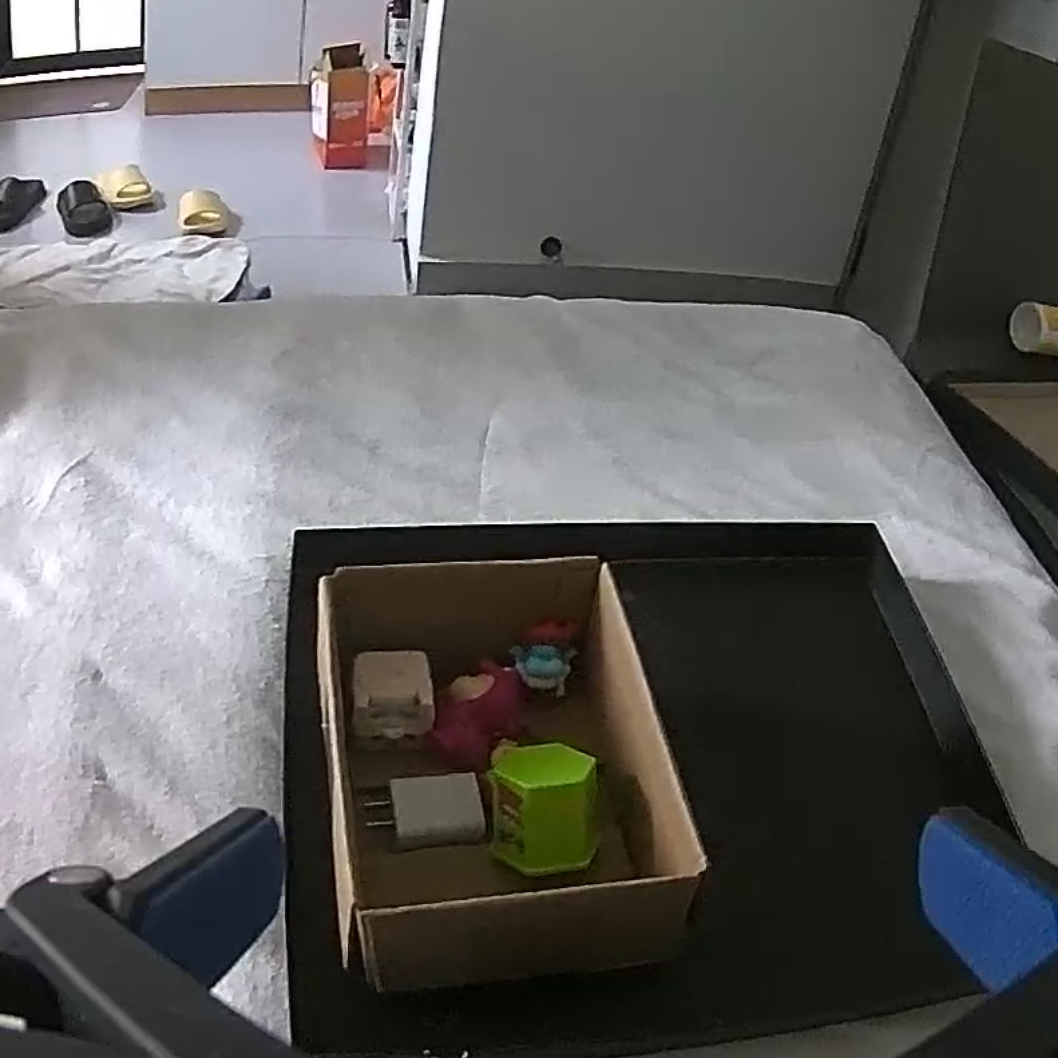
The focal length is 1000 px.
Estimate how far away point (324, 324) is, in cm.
88.1
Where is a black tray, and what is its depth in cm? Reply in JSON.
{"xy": [819, 757], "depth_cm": 58.5}
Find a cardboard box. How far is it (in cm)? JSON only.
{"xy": [511, 918], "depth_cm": 39.3}
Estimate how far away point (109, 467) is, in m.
0.693
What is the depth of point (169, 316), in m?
0.859
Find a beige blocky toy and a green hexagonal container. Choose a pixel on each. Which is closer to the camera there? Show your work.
Beige blocky toy: at (389, 697), depth ≈ 50.2 cm
Green hexagonal container: at (546, 804), depth ≈ 45.6 cm
Depths: 45.6 < 50.2
Closer: green hexagonal container
